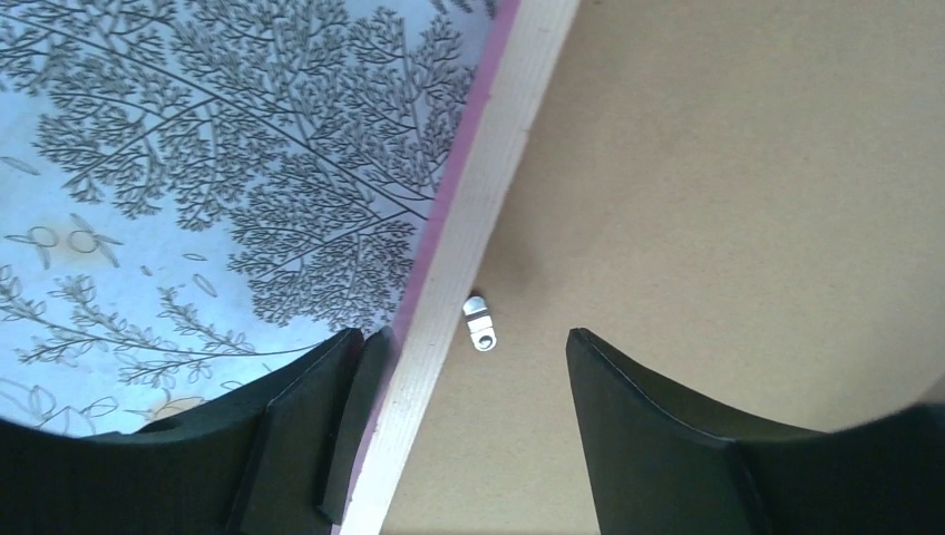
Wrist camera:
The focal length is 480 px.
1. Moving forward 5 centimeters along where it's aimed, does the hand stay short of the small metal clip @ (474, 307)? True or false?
false
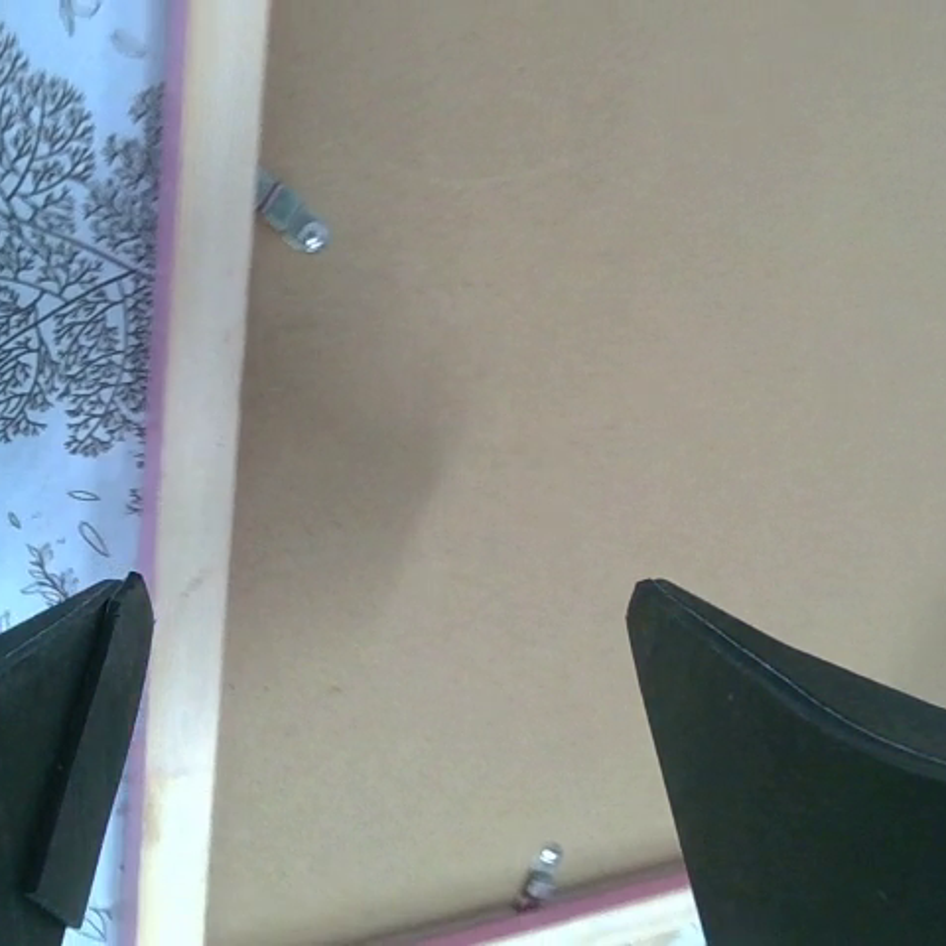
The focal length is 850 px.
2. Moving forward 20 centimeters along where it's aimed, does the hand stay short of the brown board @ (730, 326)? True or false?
false
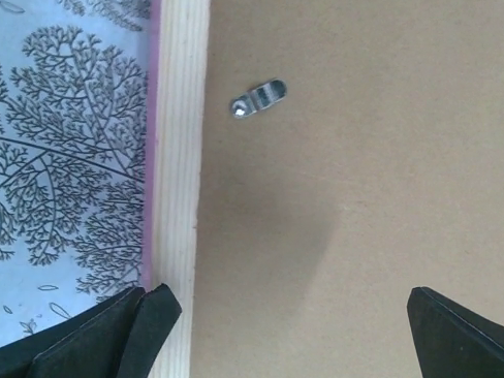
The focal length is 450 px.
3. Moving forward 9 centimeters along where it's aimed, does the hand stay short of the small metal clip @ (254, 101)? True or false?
false
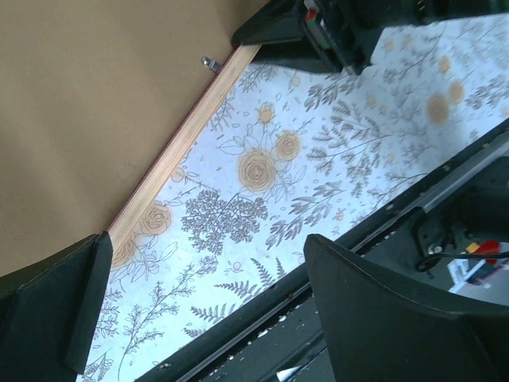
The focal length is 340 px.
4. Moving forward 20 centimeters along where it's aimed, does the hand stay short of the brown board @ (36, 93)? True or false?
false
